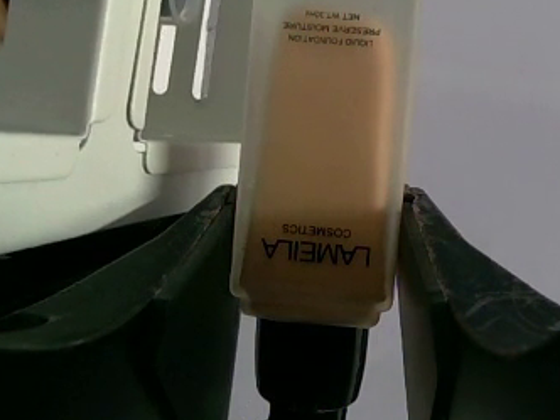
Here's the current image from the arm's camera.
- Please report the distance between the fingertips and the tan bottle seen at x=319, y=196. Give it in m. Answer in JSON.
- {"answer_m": 0.027}
